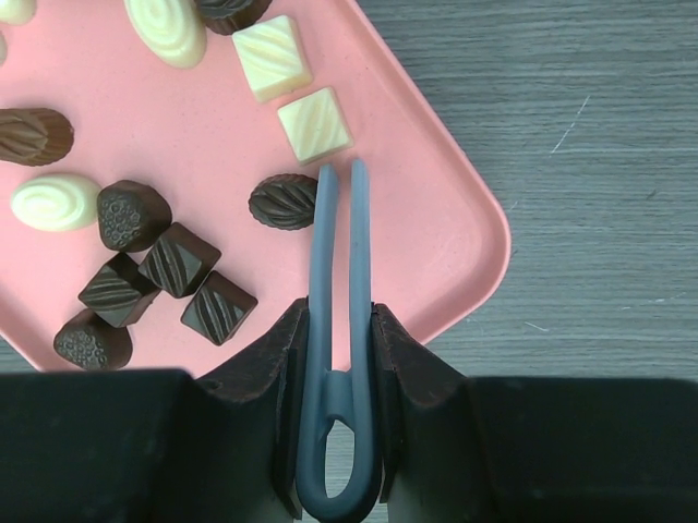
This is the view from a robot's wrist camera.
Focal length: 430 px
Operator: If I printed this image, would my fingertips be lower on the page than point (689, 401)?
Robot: no
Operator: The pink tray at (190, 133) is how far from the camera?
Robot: 188 mm
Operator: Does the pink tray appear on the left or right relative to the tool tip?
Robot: left
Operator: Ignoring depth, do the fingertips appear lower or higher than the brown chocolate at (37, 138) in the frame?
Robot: lower
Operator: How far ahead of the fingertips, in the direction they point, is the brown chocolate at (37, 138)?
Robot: 70 mm
